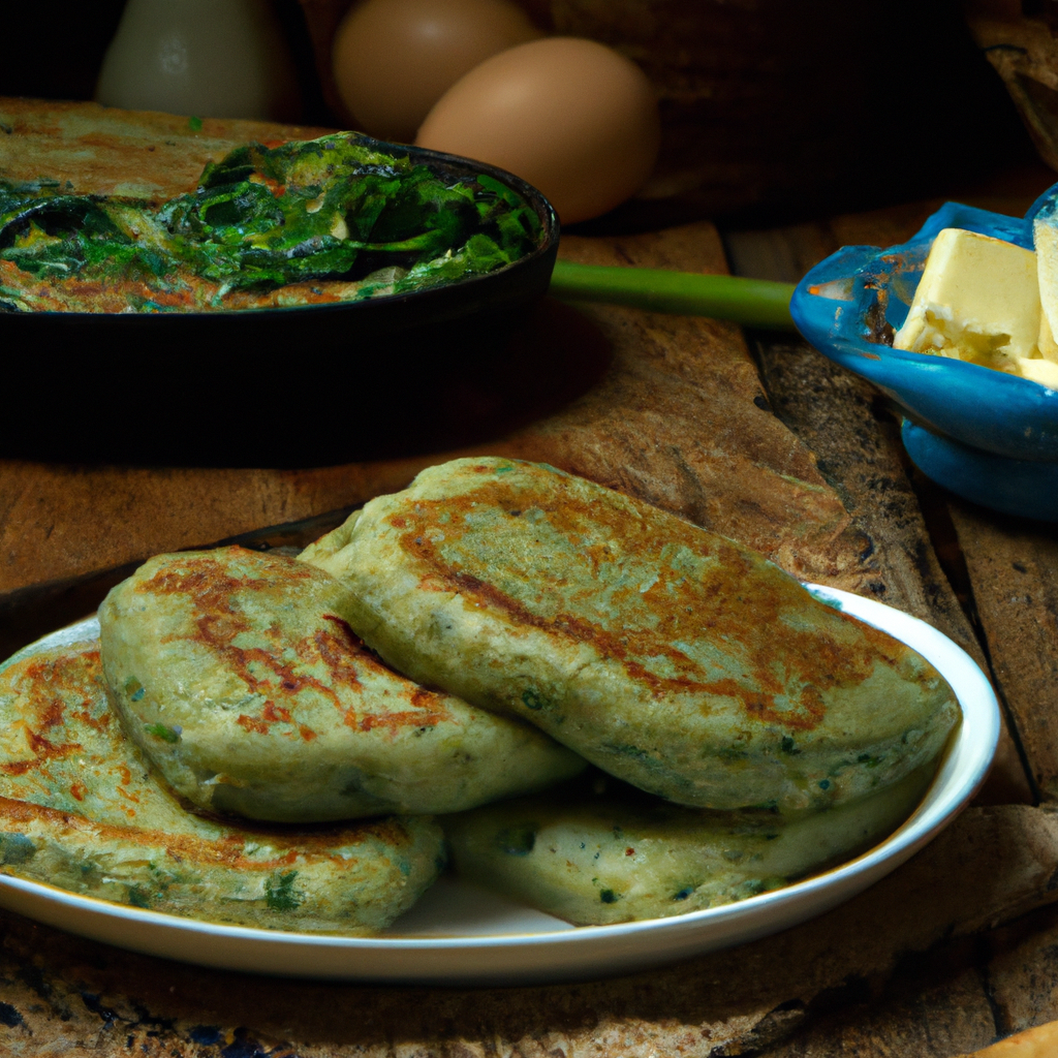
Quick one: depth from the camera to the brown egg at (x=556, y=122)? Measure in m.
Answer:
0.461 m
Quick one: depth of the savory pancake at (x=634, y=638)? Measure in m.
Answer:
0.267 m
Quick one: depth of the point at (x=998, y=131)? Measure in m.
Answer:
0.575 m
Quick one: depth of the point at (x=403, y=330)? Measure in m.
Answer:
0.363 m
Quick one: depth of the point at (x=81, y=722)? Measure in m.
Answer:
0.275 m
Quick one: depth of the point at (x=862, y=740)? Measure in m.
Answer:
0.267 m
